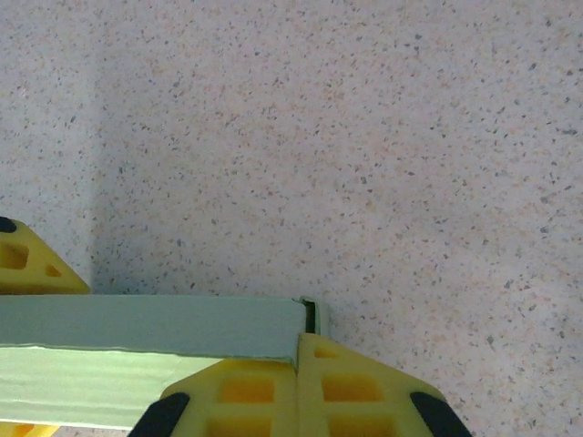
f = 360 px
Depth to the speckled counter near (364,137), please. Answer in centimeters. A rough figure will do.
23 cm from the camera.
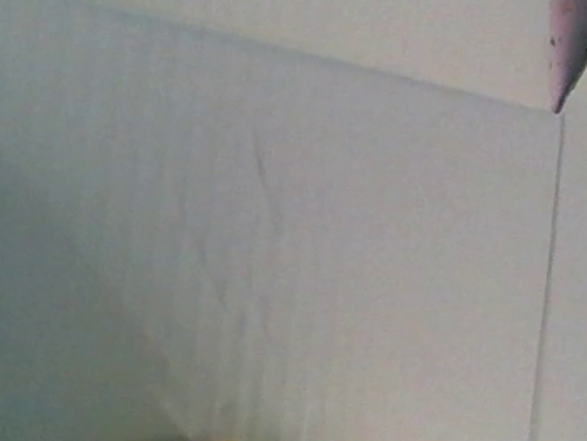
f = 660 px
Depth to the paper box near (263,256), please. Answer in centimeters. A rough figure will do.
10 cm from the camera.
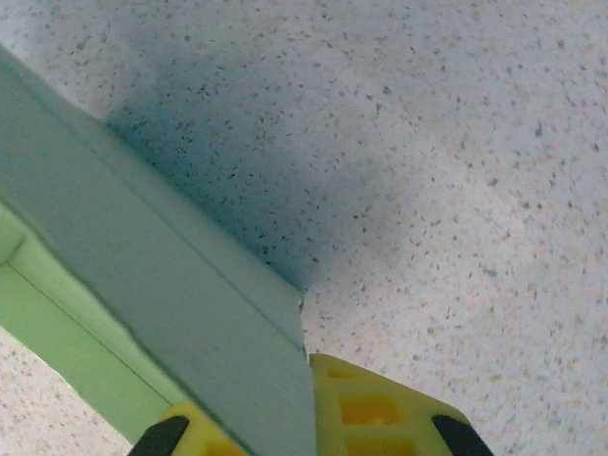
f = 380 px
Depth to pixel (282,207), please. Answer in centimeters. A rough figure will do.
21 cm from the camera.
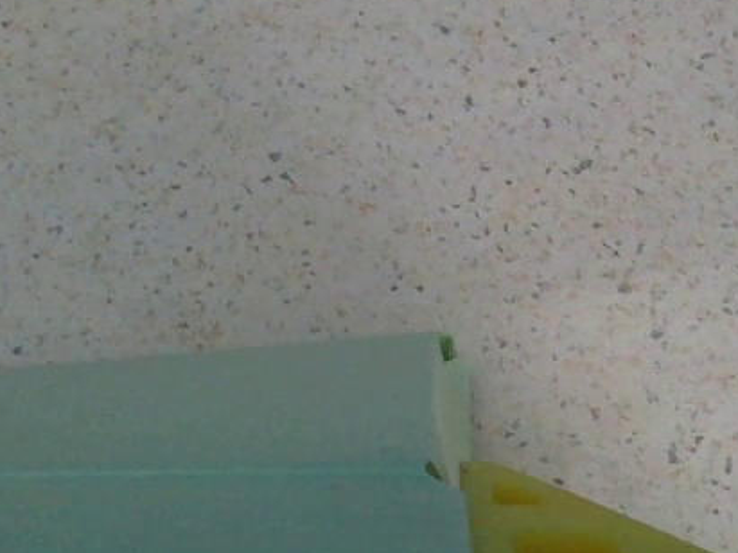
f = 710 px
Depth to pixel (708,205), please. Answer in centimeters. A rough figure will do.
22 cm from the camera.
